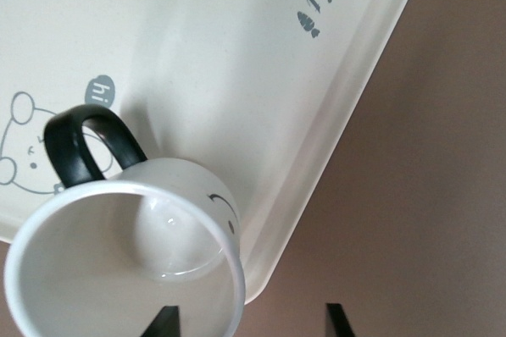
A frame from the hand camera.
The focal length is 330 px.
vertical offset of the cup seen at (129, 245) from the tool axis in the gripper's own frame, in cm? The TCP, moving up or down in gripper coordinates to center on the cup seen at (129, 245), needs to go 2.4 cm up.
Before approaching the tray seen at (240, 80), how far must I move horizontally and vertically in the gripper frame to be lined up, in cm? To center the tray seen at (240, 80) on the tool axis, the gripper moves 1.0 cm to the left and 12.7 cm up.
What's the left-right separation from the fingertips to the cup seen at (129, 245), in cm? For the cup seen at (129, 245): 8.5 cm to the left.
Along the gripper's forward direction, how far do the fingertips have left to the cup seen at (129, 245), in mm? That'd be 52 mm.
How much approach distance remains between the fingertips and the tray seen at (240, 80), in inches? Looks like 1.8 in.
